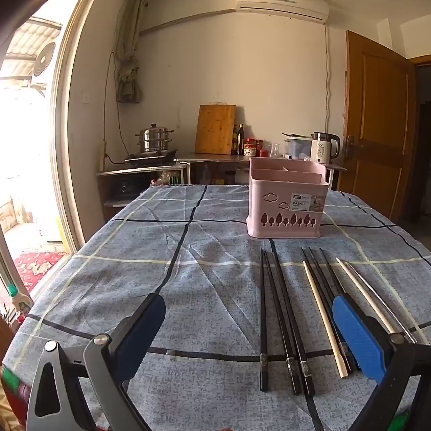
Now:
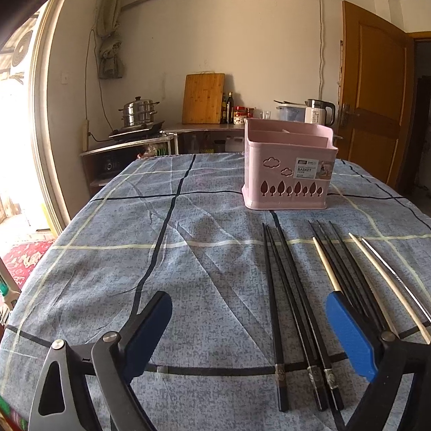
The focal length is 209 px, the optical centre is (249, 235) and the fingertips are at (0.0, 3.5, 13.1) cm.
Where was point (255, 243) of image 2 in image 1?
[253, 265]
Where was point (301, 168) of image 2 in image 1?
[296, 202]
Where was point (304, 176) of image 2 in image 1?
[299, 209]
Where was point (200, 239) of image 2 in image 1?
[208, 259]
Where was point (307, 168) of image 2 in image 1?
[301, 202]
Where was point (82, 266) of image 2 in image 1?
[106, 274]
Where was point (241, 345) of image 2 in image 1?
[235, 338]
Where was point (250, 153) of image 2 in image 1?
[253, 189]
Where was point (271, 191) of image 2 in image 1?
[270, 221]
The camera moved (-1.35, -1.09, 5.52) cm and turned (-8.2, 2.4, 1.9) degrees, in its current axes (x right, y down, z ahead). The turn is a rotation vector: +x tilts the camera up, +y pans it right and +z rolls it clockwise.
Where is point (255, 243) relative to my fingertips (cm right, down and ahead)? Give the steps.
Same point in image 1: (253, 265)
Lens distortion: small
Without the rotation = (253, 265) rotated by (8.2, -2.4, -1.9) degrees = (245, 235)
Parallax in x = 245 - 255 = -10 px
Pixels from centre = 245 - 249 = -4 px
Depth = (focal length * move right - pixels from centre * move ahead) / parallax = (209 * (-1.35) - (-4) * 5.52) / (-10) = (-282.15 - (-22.08)) / (-10) = -260.07 / (-10) = 26.0 cm
Right of the camera = (x - centre x) * depth / focal length = (255 - 249) * 26.0 / 209 = 0.7 cm
Down from the camera = (y - centre y) * depth / focal length = (243 - 235) * 26.0 / 209 = 1.0 cm
Offset = (right, down, depth) - fingertips = (0.7, 1.0, 26.0) - (0.0, 3.5, 13.1) = (0.7, -2.5, 12.9) cm
Would the fingertips close on that exact spot? no
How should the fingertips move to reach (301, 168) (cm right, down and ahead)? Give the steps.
Same point in image 1: (296, 202)
Lens distortion: too large to triangulate
Depth ~ 30.6 cm
Right of the camera ~ 8.0 cm
Down from the camera ~ -10.5 cm
Offset = (right, down, depth) - fingertips = (8.0, -10.5, 30.6) - (0.0, 3.5, 13.1) = (8.0, -14.0, 17.5) cm
Would the fingertips close on that exact spot? no
